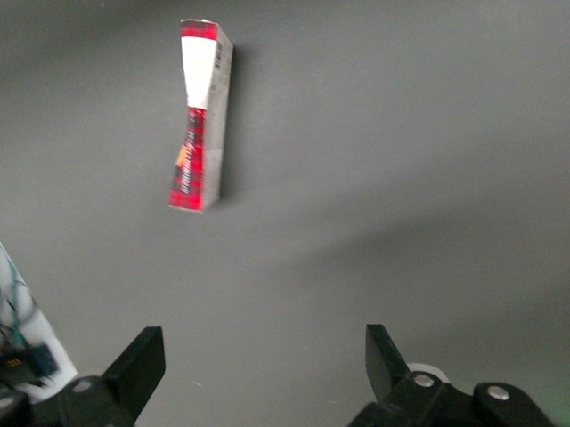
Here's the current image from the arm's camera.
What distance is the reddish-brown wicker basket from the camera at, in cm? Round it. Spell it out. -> no reddish-brown wicker basket in view
